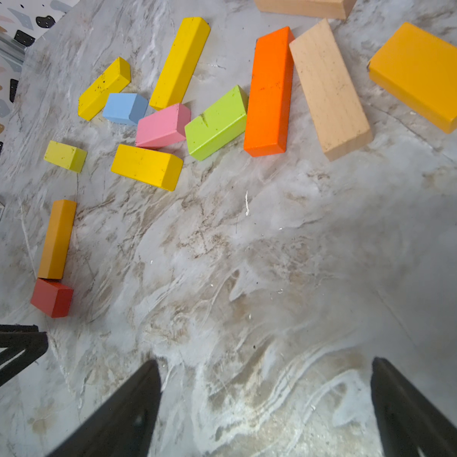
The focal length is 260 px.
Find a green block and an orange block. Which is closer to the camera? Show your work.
Green block: pixel (220, 124), depth: about 20.5 cm
Orange block: pixel (268, 108), depth: about 18.4 cm
Depths: 18.4 < 20.5
Closer to the camera: orange block
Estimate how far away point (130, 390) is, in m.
0.077
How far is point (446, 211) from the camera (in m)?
0.133
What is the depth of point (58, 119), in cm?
40.8
